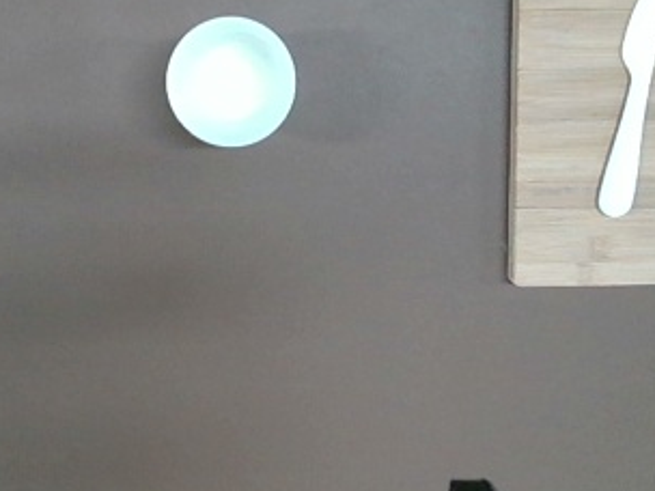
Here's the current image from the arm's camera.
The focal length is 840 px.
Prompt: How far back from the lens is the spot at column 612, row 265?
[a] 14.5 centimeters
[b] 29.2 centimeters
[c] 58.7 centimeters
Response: [c]

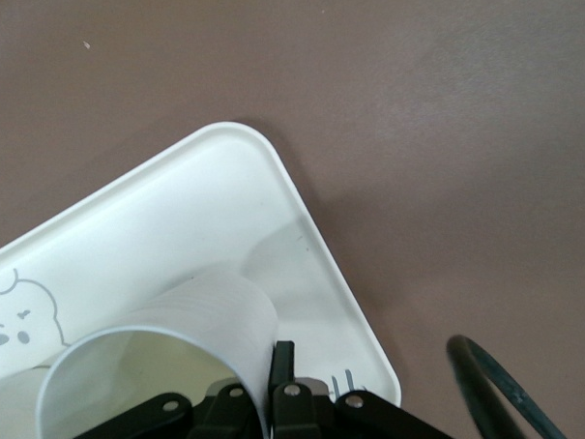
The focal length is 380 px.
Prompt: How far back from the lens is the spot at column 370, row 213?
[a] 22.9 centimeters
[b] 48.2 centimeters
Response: [a]

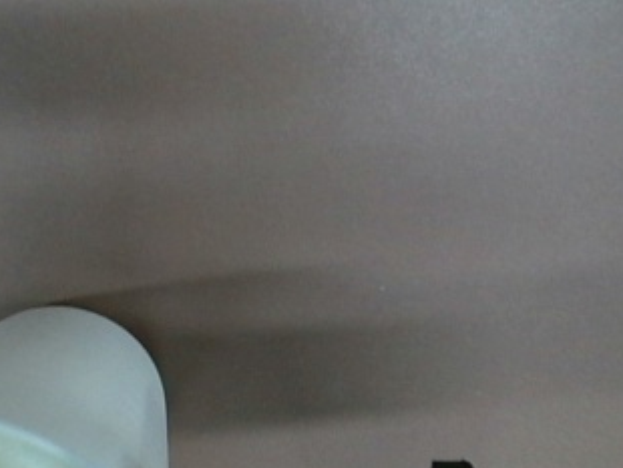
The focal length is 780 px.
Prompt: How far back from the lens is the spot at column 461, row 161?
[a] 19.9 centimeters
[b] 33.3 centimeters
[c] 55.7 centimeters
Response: [a]

